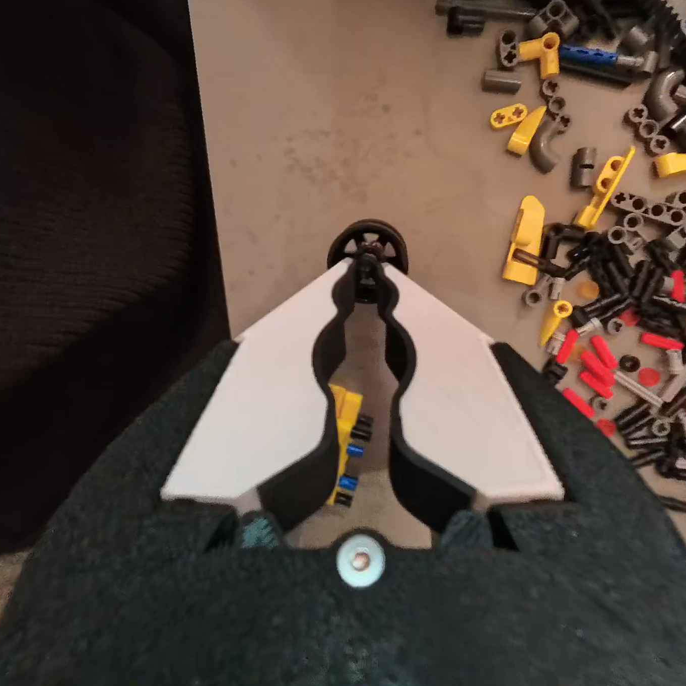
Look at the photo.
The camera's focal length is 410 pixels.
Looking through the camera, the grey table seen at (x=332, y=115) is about 18.2 cm away.
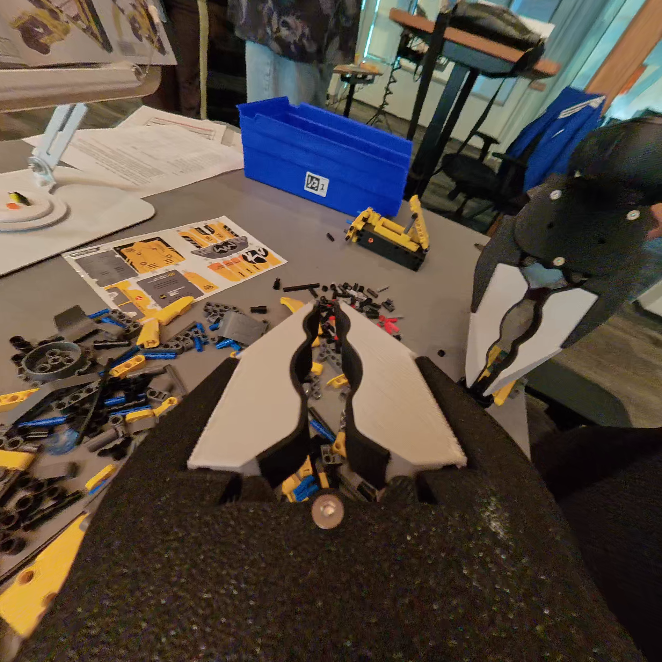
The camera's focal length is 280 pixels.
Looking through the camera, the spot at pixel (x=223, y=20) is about 144.6 cm away.
